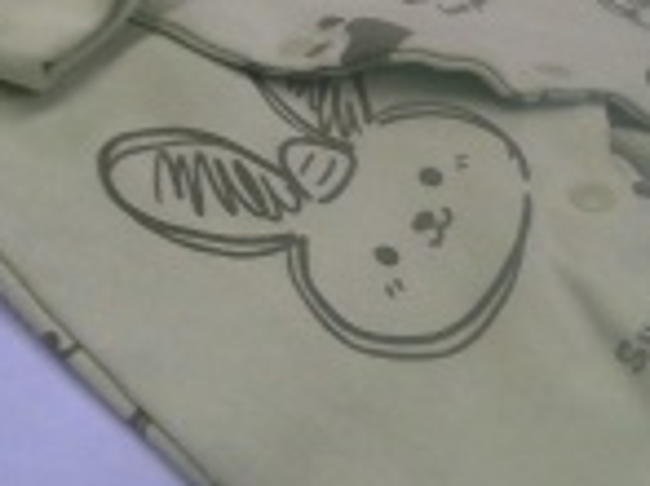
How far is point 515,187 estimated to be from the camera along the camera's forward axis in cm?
21.2

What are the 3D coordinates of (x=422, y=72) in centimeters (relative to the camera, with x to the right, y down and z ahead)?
(2.3, -4.1, 22.9)

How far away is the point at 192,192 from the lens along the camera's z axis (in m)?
0.199

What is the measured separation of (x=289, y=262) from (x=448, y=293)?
0.032 meters

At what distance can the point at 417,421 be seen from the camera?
17.7cm

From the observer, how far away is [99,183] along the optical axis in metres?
0.194

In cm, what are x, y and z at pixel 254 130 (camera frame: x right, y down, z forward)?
(-1.6, -2.5, 21.2)

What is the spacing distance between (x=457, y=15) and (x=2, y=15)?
125mm

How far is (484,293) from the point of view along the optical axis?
19.6 centimetres

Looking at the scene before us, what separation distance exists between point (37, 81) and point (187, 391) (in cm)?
7.7

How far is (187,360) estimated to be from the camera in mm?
174

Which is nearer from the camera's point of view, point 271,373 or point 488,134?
point 271,373

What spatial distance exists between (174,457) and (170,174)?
0.063 meters

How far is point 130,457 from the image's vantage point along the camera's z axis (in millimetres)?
162

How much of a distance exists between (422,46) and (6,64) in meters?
0.093

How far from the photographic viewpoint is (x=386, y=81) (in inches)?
8.96

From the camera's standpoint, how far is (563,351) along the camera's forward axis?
0.189 metres

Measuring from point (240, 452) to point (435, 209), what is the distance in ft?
0.234

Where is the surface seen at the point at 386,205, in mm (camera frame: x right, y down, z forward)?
(13, -8, 207)
